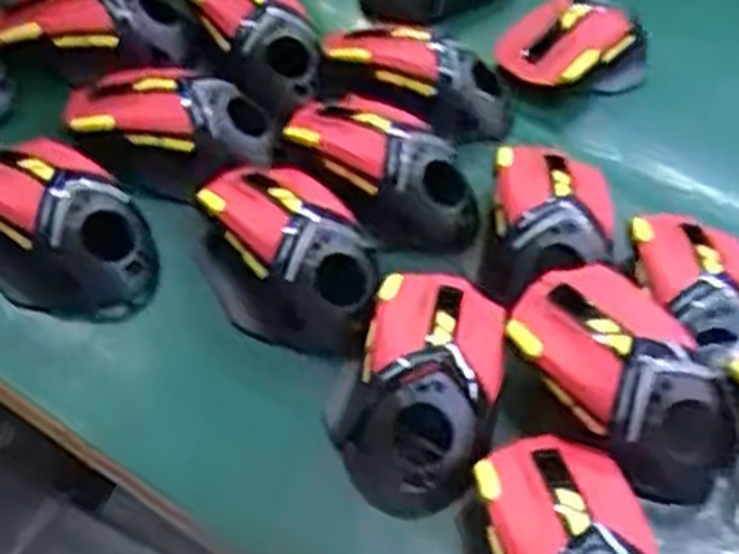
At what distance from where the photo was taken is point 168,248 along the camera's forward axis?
1.718 feet

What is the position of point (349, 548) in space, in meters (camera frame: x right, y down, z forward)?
(-0.009, 0.117, 0.442)

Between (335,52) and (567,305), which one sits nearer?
(567,305)

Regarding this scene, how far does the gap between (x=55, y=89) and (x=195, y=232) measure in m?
0.14

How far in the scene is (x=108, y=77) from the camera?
23.16 inches

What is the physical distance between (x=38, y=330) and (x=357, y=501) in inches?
7.01

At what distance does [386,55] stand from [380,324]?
20.2 centimetres

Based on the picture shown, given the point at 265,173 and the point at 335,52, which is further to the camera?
the point at 335,52

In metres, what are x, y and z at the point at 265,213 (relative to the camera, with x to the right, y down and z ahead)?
(-0.053, -0.032, 0.527)

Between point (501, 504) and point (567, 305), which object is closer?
point (501, 504)

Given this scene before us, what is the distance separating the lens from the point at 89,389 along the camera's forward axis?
0.48 metres

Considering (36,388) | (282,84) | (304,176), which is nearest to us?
(36,388)

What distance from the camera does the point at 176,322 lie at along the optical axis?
50.7cm

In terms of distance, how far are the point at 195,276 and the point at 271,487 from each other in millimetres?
117

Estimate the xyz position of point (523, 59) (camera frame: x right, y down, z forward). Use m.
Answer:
(0.103, -0.145, 0.685)

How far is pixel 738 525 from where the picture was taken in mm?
418

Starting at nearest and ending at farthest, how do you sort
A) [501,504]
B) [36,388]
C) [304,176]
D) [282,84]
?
[501,504] → [36,388] → [304,176] → [282,84]

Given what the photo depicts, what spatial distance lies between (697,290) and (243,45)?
300 millimetres

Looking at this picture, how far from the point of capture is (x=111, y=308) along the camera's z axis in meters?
0.51

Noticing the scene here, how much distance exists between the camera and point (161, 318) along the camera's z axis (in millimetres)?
508

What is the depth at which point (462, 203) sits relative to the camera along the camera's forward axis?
555 millimetres

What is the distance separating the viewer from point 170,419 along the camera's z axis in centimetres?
48.2

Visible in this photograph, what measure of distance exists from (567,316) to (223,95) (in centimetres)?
23.3
